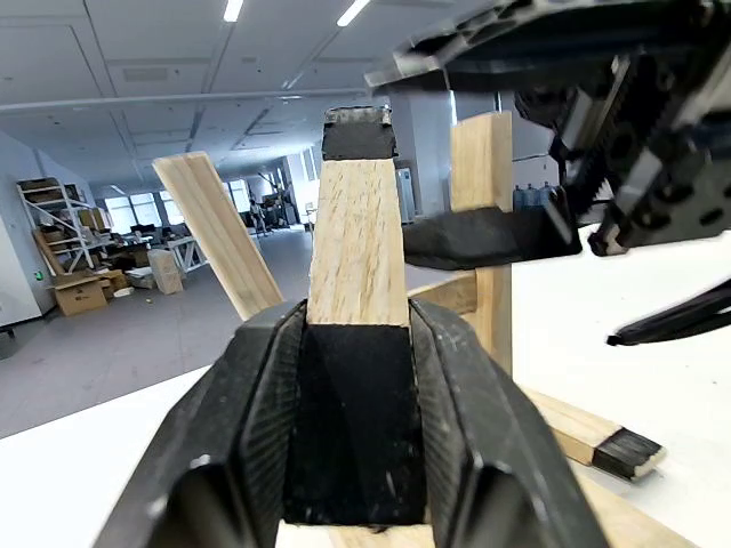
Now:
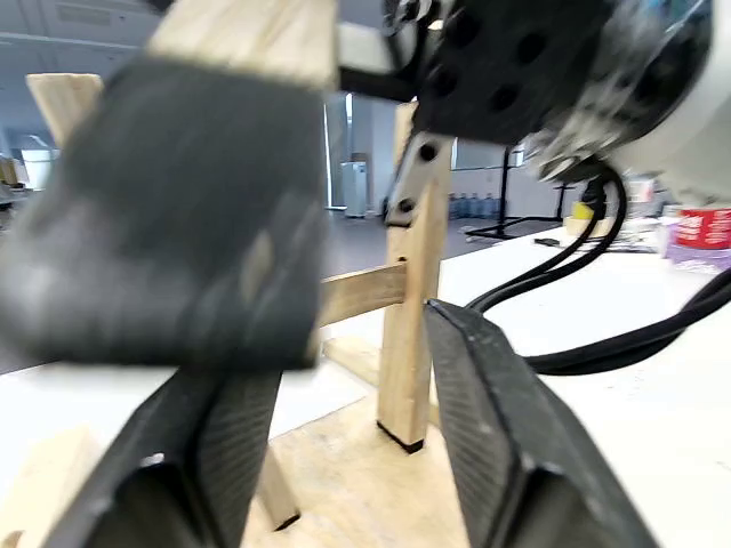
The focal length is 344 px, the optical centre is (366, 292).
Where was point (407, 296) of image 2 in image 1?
[479, 304]
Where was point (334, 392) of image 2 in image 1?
hidden
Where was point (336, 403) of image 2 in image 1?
hidden
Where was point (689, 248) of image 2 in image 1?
out of view
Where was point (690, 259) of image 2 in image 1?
out of view
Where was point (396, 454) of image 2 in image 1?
hidden
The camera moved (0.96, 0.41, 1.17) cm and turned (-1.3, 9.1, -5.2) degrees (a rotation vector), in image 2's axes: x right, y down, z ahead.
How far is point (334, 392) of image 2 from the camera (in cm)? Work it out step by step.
Match in image 1: hidden, so can't triangulate
Depth ≈ 32.7 cm
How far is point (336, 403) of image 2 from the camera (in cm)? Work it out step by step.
Match in image 1: hidden, so can't triangulate
Depth ≈ 31.2 cm
